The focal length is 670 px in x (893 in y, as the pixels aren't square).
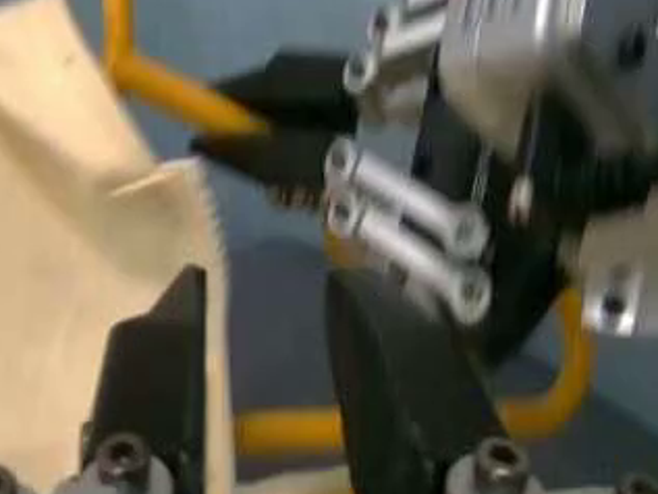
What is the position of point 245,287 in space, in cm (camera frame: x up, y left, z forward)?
(-3.3, 9.1, 72.7)

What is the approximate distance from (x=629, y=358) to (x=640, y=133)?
0.42 m

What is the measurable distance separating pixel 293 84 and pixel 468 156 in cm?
6.9

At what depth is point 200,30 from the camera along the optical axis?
699mm

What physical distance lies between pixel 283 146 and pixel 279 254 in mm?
526

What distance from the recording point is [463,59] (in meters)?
0.16

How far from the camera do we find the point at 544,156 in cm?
15.6

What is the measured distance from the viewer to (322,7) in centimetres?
62.7

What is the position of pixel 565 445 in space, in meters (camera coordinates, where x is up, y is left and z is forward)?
(-0.114, -0.176, 0.539)

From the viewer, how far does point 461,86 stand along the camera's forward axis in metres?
0.16

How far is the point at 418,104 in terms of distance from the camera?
0.23m

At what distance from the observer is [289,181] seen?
24.1 cm

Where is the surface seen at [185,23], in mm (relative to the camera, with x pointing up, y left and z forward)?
(170, 147, 686)

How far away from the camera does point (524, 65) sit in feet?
0.49

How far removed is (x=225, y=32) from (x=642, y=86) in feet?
1.95

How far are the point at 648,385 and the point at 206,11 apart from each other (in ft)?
1.54

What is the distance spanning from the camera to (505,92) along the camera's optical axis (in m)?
0.16
